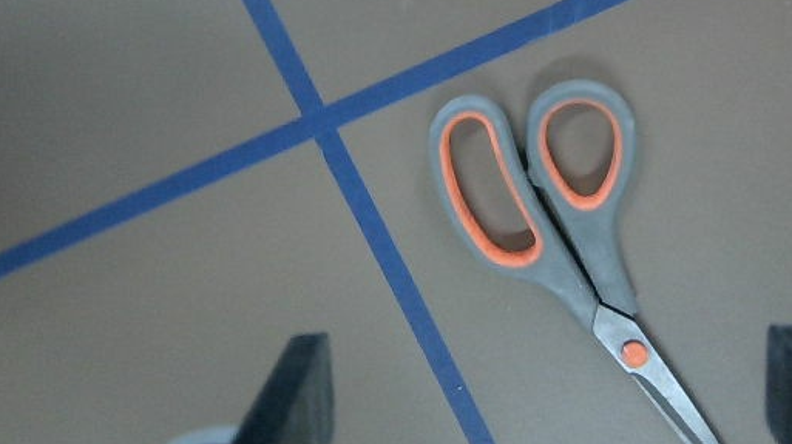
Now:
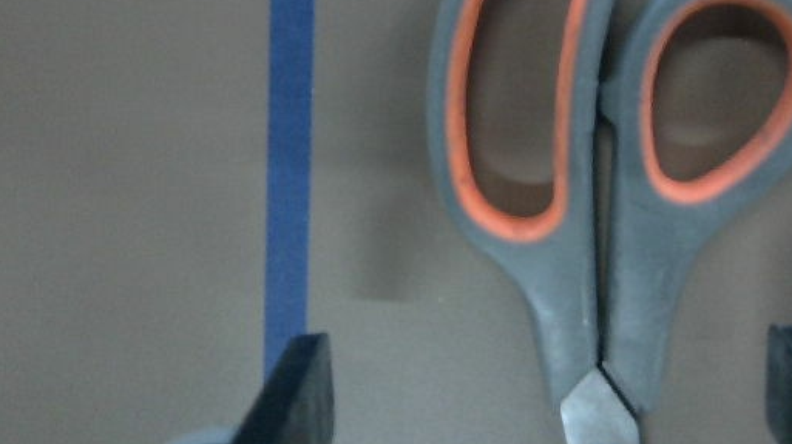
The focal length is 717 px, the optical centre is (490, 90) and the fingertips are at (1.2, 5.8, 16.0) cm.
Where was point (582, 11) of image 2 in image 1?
[499, 146]
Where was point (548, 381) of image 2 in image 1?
[581, 322]
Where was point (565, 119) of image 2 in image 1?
[518, 197]
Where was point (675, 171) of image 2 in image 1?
[587, 192]
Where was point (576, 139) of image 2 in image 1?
[528, 204]
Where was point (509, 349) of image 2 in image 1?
[556, 316]
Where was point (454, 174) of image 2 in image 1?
[481, 248]
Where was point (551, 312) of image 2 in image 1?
[562, 289]
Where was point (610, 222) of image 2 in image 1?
[567, 232]
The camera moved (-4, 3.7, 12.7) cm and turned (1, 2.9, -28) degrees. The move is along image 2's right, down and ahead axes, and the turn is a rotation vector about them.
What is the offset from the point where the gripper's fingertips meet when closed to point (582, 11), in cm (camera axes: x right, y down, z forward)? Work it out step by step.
Match in image 1: (499, 146)
Lens distortion: small
Without the rotation = (499, 146) rotated by (-1, -2.9, 28) degrees = (434, 147)
Disparity in x = 434 − 582 = -148 px
Pixels from centre = 434 − 490 = -56 px
Depth = (focal length × move right − pixels from centre × move ahead) ÷ disparity = (717 × (-4) − (-56) × 12.7) ÷ (-148) = (-2868 − (-711.2)) ÷ (-148) = -2156.8 ÷ (-148) = 14.6 cm
Right of the camera = (x − centre x) × depth ÷ focal length = (582 − 490) × 14.6 ÷ 717 = 1.9 cm
Down from the camera = (y − centre y) × depth ÷ focal length = (11 − 90) × 14.6 ÷ 717 = -1.6 cm
From the fingertips = (right, down, depth) − fingertips = (1.9, -1.6, 14.6) − (1.2, 5.8, 16.0) = (0.7, -7.4, -1.4) cm
Between the fingers? no
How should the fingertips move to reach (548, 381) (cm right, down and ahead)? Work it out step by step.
Match in image 1: (581, 322)
Lens distortion: small
Without the rotation = (581, 322) rotated by (-1, -2.9, 28) degrees = (423, 342)
Disparity in x = 423 − 548 = -125 px
Pixels from centre = 423 − 490 = -67 px
Depth = (focal length × move right − pixels from centre × move ahead) ÷ disparity = (717 × (-4) − (-67) × 12.7) ÷ (-125) = (-2868 − (-850.9)) ÷ (-125) = -2017.1 ÷ (-125) = 16.1 cm
Right of the camera = (x − centre x) × depth ÷ focal length = (548 − 490) × 16.1 ÷ 717 = 1.3 cm
Down from the camera = (y − centre y) × depth ÷ focal length = (381 − 90) × 16.1 ÷ 717 = 6.5 cm
From the fingertips = (right, down, depth) − fingertips = (1.3, 6.5, 16.1) − (1.2, 5.8, 16.0) = (0.1, 0.7, 0.1) cm
Between the fingers? yes
